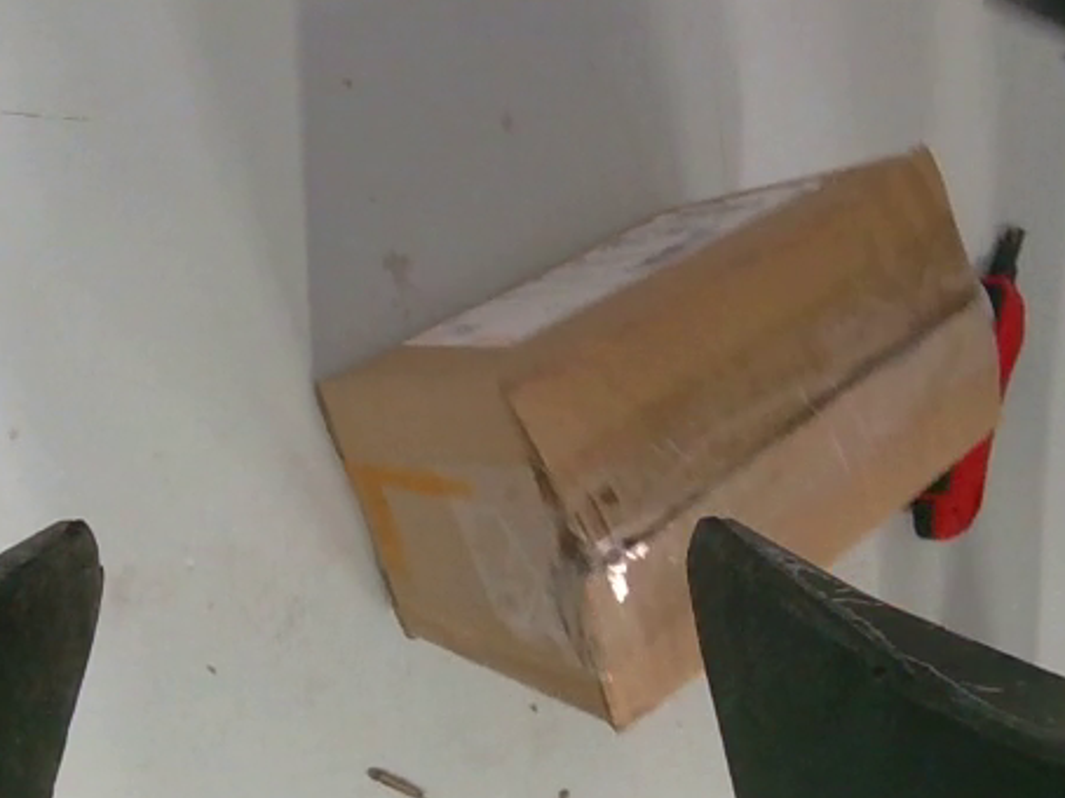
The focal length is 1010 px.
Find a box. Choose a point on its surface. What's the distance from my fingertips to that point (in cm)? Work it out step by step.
Where the fingertips would meet: at (391, 538), depth ≈ 14.9 cm
Box: at (735, 369), depth ≈ 26.6 cm
Forward = object depth − fingertip depth = 26.6 − 14.9 = 11.7 cm
Right of the fingertips ≈ 8.9 cm
Down from the fingertips ≈ -3.0 cm
Distance = √(forward² + right² + down²) = √(11.7² + 8.9² + (-3.0)²) = 15.0 cm
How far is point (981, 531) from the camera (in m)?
0.543
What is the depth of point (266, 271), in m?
0.330
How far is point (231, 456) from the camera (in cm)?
32.9
